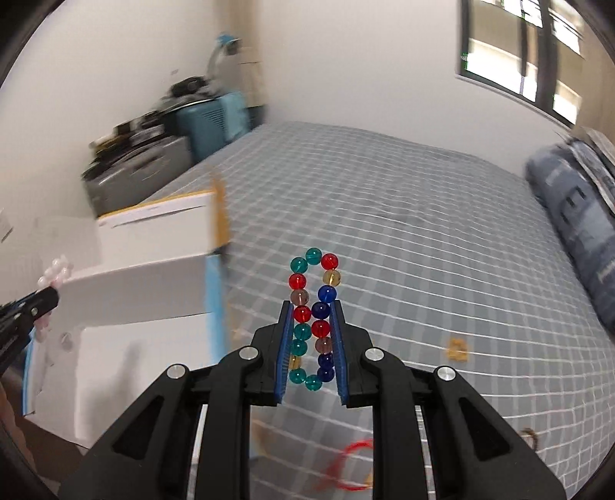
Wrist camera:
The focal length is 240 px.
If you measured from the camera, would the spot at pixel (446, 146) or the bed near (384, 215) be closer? The bed near (384, 215) sits closer.
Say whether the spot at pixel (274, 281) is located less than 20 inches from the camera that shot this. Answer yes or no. Yes
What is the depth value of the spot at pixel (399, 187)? Maybe 28.4 inches.
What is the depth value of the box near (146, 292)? It's roughly 10.7 inches from the lens.
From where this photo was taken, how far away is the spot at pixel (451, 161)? 33.5 inches, roughly.
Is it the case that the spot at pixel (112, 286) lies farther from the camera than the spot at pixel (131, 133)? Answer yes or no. No
